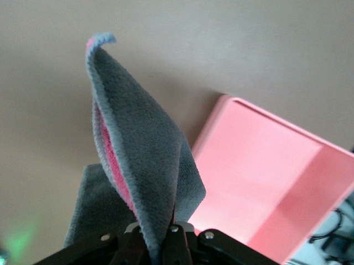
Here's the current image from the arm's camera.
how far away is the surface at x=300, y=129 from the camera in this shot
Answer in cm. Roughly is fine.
35 centimeters
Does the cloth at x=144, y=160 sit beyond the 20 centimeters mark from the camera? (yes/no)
no
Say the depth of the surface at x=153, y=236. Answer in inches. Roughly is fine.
4 inches
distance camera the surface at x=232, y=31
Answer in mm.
357 millimeters
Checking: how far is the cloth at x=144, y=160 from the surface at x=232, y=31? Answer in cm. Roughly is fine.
32 centimeters
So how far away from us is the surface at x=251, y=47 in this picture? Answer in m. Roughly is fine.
0.36 meters
